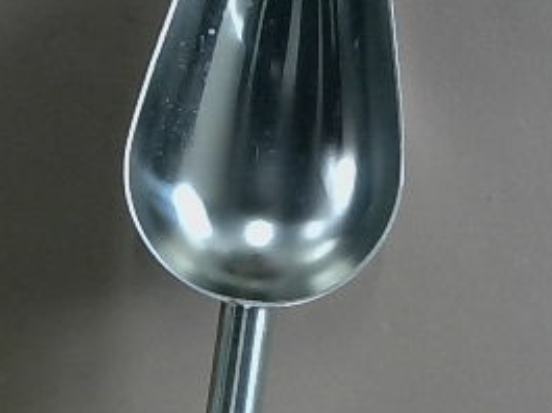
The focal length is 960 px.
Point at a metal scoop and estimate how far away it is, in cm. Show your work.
Location: (267, 140)
Edges: (146, 246), (378, 246)
Size in the image = 378 - 146 = 232 px
True size: about 8.1 cm
Depth = focal length * true size / size in the image = 960 * 8.1 / 232 = 33.5 cm
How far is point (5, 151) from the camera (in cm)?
38.2
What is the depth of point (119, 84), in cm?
38.1
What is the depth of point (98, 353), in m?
0.385
